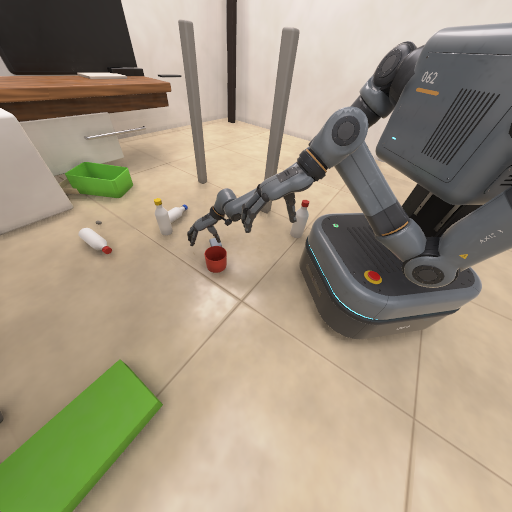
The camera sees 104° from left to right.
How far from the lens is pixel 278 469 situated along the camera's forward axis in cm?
46.0

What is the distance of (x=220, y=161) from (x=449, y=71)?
1.513 metres

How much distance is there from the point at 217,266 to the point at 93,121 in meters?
1.165

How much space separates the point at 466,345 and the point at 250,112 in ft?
9.453

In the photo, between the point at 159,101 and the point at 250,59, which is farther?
the point at 250,59

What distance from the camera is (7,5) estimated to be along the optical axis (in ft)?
2.998

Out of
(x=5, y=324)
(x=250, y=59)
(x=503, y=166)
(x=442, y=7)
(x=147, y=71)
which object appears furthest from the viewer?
(x=250, y=59)

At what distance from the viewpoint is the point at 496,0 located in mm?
1230

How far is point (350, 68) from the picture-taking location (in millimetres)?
1764

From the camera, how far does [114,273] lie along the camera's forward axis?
2.609ft

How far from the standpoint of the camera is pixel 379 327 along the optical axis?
0.598 m

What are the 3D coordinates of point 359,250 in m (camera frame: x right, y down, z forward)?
(0.332, -0.018, 0.640)

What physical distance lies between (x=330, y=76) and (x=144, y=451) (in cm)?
273.0

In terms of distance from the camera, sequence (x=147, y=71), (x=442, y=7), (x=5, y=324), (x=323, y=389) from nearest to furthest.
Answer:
(x=323, y=389) < (x=5, y=324) < (x=442, y=7) < (x=147, y=71)

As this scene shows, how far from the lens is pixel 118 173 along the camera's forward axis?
1.225 m

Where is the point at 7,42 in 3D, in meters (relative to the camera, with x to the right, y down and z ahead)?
(-1.190, -1.022, 0.956)

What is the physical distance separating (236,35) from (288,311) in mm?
2917

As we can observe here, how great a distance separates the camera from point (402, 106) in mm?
459

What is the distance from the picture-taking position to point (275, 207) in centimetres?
123.9

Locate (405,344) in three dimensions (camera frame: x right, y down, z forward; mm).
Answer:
(521, 308, 695)

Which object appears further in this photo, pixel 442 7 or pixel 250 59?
pixel 250 59

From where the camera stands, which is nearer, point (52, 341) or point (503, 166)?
point (503, 166)

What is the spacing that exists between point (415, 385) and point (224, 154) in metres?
1.903
